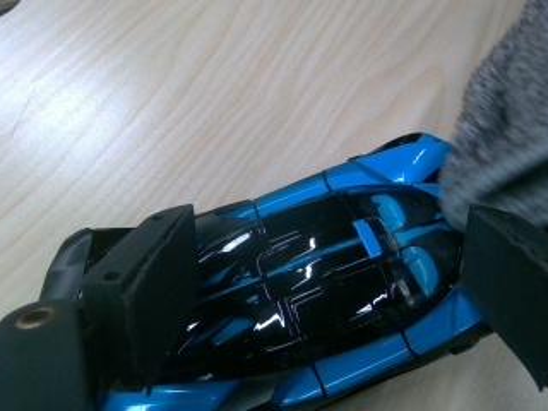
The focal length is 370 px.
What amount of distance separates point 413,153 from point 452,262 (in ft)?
0.136

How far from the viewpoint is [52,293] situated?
9.0cm

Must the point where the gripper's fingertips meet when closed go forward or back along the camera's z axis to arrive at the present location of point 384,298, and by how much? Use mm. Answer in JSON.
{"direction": "back", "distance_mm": 17}

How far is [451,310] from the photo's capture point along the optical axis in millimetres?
94

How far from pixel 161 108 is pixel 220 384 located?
0.133m

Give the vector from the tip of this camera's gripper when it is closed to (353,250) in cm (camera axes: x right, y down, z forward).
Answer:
(0.6, 0.5, -1.3)

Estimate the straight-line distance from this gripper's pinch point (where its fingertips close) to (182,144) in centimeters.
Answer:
8.7

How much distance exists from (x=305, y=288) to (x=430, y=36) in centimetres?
16.0

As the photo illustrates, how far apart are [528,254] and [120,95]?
18.6cm

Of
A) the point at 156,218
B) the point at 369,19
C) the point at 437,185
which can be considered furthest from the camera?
the point at 369,19

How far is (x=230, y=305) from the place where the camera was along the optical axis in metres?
0.089

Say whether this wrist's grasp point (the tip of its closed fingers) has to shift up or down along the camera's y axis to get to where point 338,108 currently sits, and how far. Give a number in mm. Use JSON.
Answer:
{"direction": "up", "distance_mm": 52}

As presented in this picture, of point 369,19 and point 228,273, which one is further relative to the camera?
point 369,19

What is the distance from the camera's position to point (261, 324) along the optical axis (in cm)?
9.4

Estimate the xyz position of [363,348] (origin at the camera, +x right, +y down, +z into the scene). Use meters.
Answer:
(0.023, 0.037, 0.094)

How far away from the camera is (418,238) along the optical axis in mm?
101

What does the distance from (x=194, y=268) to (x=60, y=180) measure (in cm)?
10.9

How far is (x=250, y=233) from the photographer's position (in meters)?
0.099

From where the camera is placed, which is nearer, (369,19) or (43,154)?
(43,154)

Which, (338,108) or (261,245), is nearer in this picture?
(261,245)

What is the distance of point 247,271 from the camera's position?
0.316 ft

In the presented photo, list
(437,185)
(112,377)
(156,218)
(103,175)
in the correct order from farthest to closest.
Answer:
(103,175)
(437,185)
(156,218)
(112,377)

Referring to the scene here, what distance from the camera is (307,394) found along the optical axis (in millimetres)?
92

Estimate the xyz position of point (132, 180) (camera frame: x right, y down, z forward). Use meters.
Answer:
(-0.060, -0.010, 0.161)

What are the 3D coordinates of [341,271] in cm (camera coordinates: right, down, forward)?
(1.8, 1.7, 9.8)

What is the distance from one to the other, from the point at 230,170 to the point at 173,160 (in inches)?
1.04

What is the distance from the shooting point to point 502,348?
0.111m
